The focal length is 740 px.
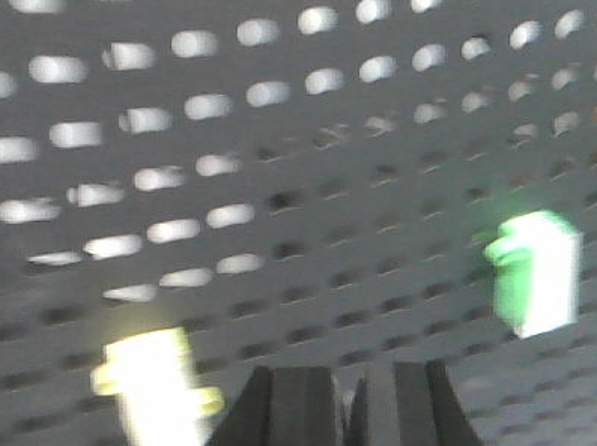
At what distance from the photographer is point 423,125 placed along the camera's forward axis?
0.220 m

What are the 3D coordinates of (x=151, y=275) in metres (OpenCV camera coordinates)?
(-0.041, 0.015, 0.210)

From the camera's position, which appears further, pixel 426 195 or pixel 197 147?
pixel 426 195

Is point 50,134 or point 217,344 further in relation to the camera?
point 217,344

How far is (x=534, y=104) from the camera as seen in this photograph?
23.2 cm

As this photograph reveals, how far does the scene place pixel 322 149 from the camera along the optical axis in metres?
0.211

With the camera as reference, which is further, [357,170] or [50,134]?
[357,170]

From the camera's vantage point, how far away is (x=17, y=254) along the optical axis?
19.5 centimetres

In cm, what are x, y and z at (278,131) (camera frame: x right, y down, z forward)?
(-0.5, -2.5, 20.4)

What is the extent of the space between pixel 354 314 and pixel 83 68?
0.369 ft

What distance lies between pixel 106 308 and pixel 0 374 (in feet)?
0.107

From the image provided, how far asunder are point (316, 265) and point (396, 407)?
132 mm

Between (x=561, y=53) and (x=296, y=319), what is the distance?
11.8 centimetres

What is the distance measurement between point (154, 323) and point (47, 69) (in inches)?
3.05

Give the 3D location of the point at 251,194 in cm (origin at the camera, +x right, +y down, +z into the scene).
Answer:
(-1.3, -0.8, 21.0)

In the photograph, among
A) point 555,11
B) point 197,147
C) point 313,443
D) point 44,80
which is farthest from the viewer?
point 555,11

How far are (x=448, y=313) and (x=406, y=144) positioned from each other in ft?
0.221

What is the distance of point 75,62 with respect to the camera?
179 millimetres

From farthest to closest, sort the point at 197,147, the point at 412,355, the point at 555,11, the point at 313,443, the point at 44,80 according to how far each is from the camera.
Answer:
1. the point at 412,355
2. the point at 555,11
3. the point at 197,147
4. the point at 44,80
5. the point at 313,443

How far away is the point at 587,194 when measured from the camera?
0.253 meters

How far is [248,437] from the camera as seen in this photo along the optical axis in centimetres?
8.9

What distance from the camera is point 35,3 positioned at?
6.74 inches

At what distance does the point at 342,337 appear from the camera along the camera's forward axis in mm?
241
